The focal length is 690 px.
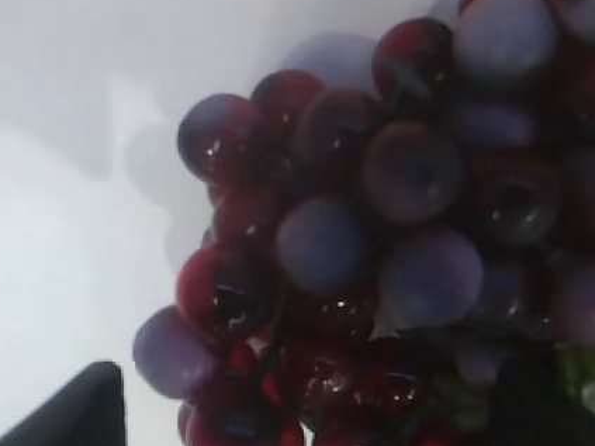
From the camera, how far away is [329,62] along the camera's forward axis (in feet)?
0.549

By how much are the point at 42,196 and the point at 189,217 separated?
3.7cm

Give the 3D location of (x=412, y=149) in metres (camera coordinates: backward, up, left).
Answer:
(-0.119, 0.013, -0.020)

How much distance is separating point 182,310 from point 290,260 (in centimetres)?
2.3

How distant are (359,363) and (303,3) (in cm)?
8.4

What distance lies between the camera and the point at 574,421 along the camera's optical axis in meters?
0.095

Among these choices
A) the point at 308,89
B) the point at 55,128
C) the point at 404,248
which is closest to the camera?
the point at 404,248

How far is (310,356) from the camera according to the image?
0.138 meters

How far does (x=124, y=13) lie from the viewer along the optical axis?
6.40 inches

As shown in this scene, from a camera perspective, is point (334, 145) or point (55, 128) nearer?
point (334, 145)

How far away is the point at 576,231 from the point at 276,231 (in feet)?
0.178

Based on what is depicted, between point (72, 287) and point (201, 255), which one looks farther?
point (72, 287)

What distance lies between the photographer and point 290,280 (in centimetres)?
12.9

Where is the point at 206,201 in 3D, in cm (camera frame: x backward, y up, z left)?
(-17.8, 0.5, 2.4)

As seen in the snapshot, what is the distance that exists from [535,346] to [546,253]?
0.019 metres

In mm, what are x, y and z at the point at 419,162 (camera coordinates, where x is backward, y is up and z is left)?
(-119, 10, -21)

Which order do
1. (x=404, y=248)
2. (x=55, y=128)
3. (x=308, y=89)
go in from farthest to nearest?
(x=55, y=128) → (x=308, y=89) → (x=404, y=248)

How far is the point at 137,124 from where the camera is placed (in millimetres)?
171

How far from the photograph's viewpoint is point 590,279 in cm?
12.5

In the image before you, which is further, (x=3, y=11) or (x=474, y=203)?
(x=3, y=11)

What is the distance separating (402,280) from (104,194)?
3.56 inches

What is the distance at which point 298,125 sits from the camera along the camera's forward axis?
0.454ft

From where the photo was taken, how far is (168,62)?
167 millimetres
